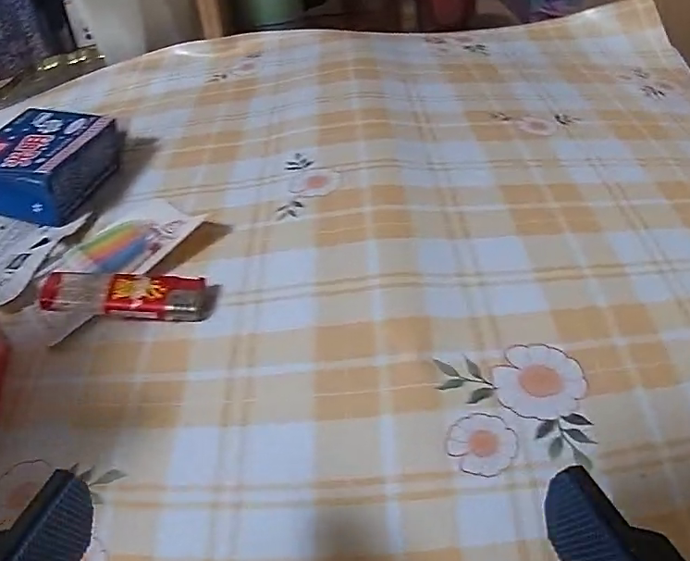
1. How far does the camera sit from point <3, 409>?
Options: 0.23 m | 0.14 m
0.23 m
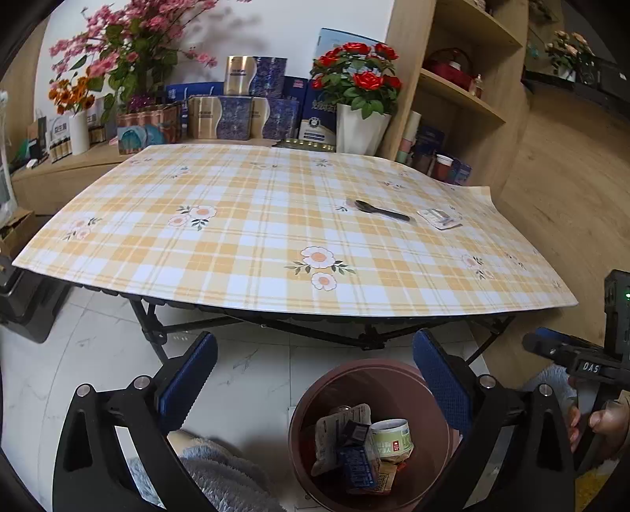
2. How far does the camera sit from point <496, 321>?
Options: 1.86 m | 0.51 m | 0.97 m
0.51 m
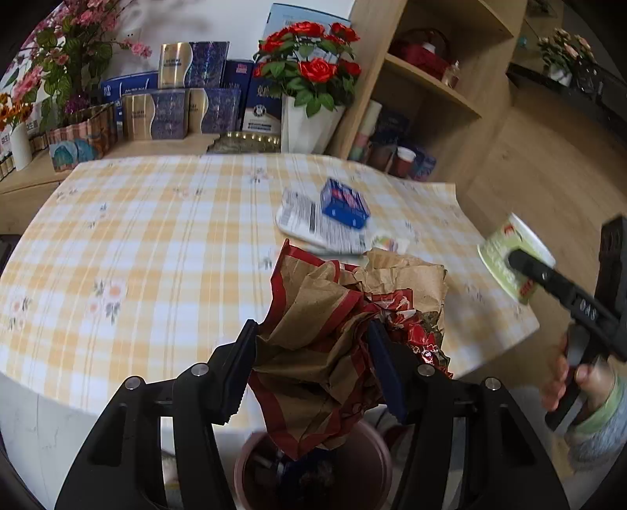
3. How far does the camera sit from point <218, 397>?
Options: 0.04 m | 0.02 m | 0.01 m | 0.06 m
0.06 m
